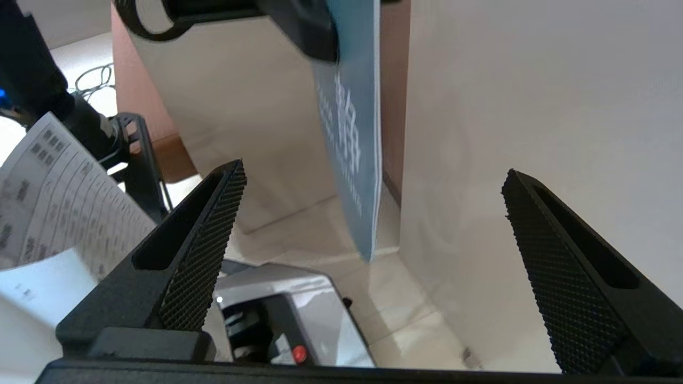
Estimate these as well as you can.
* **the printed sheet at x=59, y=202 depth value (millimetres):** 261
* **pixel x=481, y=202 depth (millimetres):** 471
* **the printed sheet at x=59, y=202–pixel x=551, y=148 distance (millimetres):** 410
